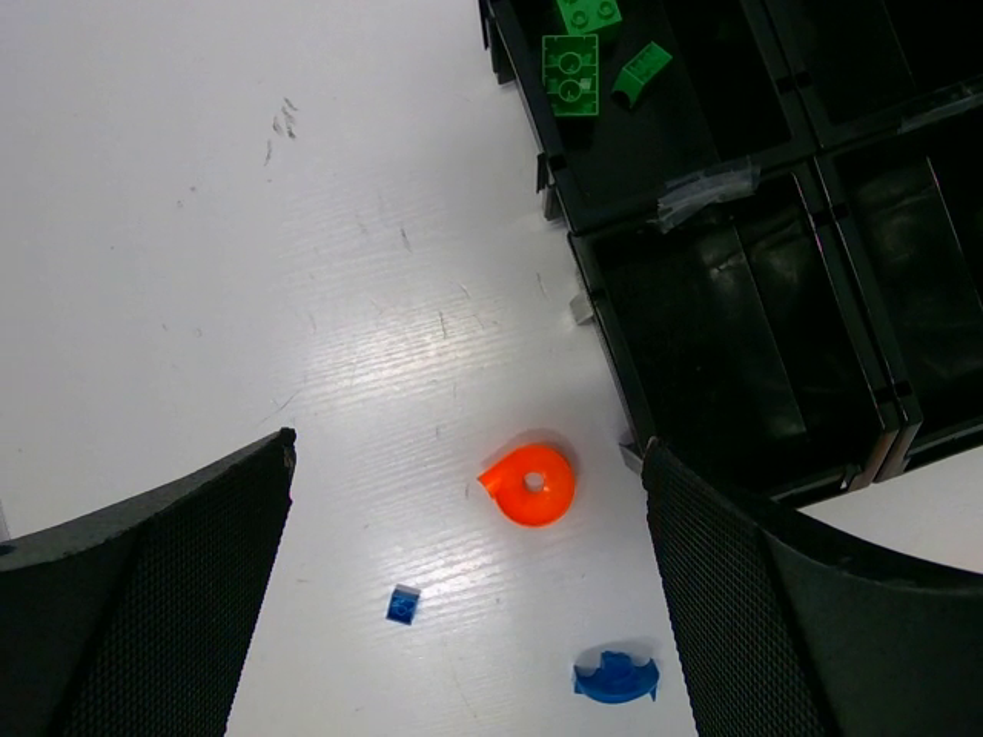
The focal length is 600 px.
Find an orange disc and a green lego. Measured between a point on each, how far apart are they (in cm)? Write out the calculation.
Orange disc: at (533, 507), depth ≈ 35.2 cm
Green lego: at (572, 57), depth ≈ 34.3 cm
Offset in the image plane ≈ 26.1 cm
Depth offset = 35.2 − 34.3 = 0.9 cm
Distance = √(offset in the image plane² + depth offset²) = √(26.1² + 0.9²) = 26.1 cm
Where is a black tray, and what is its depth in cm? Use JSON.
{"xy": [742, 353], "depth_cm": 36.0}
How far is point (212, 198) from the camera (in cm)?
37.5
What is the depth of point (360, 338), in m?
0.37
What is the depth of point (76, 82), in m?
0.38
